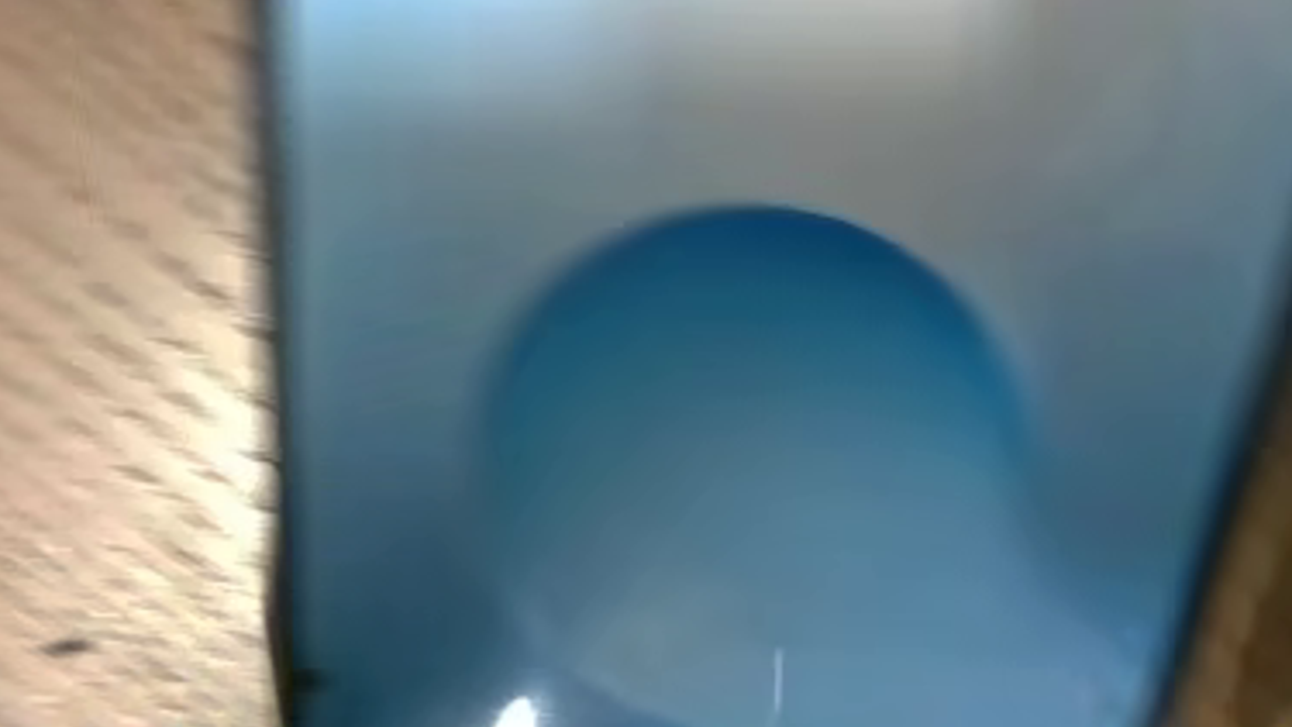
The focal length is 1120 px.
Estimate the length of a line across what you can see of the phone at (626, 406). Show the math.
Actual size ~ 8.3 cm
Edges: (280, 406), (1262, 406)
Apparent size = 1262 - 280 = 982 px
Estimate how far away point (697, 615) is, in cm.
10.1
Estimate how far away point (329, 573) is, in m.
0.101
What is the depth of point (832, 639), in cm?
10.2
